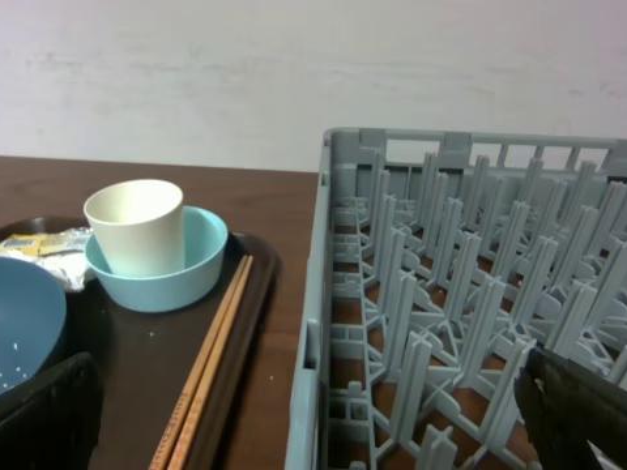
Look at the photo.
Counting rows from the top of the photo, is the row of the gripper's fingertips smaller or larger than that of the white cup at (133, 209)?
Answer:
The row number is larger for the gripper's fingertips.
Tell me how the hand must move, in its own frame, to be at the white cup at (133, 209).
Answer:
Measured from the fingertips in gripper coordinates, the white cup at (133, 209) lies 14.6 cm to the left, 6.0 cm down and 26.3 cm forward.
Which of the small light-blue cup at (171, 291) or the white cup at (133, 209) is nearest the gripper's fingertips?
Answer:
The small light-blue cup is the closer one.
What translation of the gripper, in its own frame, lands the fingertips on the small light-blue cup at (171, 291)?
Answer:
Go 10.6 cm to the left, 11.2 cm down and 21.5 cm forward.
